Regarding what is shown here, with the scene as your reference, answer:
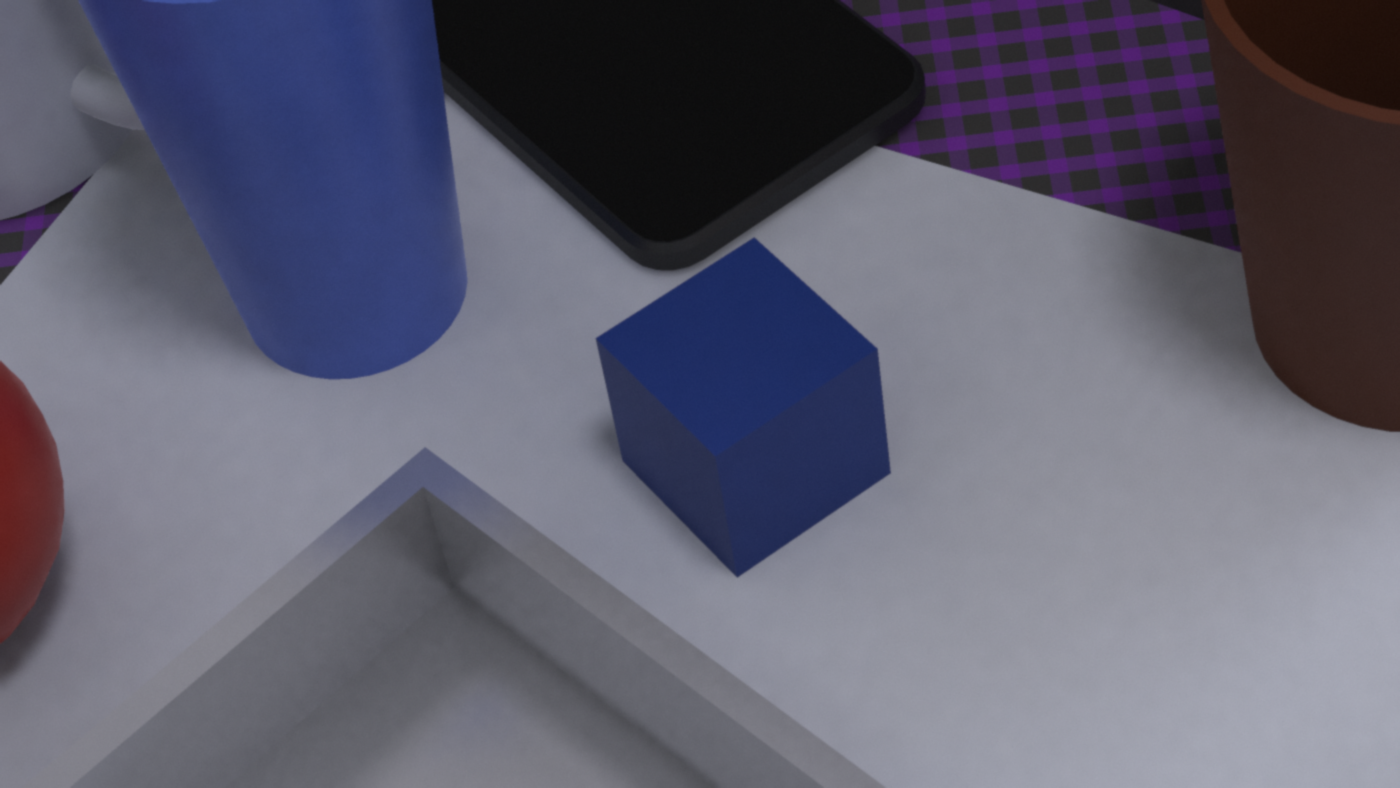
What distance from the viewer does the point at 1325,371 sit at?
0.533m

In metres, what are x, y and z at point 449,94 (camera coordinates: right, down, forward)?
(-0.053, -0.064, 0.623)

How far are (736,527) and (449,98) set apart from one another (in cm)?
14.5

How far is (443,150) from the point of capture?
0.554m

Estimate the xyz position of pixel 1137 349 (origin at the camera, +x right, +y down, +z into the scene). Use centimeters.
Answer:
(8.4, -0.9, 56.0)

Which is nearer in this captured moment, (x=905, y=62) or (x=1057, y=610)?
(x=1057, y=610)

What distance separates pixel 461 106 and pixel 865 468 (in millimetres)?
136

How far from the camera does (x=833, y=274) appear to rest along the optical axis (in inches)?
22.87

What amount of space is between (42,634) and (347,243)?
0.093 meters

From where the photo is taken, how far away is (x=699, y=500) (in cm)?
53.0

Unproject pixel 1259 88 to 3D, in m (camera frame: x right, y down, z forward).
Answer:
(0.092, -0.050, 0.479)

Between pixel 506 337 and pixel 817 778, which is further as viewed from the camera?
pixel 506 337

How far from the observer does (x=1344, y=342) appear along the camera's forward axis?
521 mm

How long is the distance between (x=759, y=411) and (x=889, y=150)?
106 millimetres

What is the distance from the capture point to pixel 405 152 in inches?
21.15

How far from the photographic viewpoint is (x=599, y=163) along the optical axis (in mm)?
596

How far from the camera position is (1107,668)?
0.515 m

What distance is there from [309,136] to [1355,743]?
0.692 ft

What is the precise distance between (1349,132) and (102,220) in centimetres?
27.2

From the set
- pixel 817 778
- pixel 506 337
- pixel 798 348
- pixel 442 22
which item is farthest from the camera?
pixel 442 22

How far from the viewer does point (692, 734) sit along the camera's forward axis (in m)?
0.496

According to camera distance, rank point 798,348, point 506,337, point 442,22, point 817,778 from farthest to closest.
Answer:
point 442,22 → point 506,337 → point 798,348 → point 817,778
